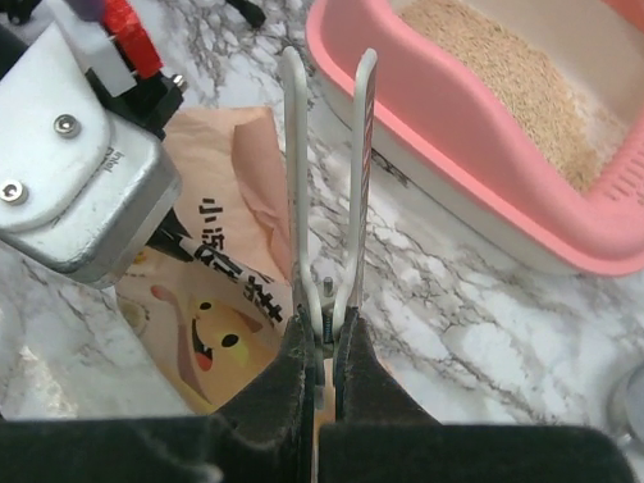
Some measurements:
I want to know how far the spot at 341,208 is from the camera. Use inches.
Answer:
18.3 inches.
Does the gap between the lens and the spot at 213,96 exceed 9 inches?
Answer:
Yep.
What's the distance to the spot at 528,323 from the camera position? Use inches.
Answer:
17.2 inches.
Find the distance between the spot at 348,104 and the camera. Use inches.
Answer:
17.4 inches.
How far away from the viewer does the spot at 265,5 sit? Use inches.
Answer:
21.6 inches.
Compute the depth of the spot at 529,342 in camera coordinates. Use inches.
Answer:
17.0 inches.
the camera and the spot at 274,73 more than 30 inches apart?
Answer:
Nope.
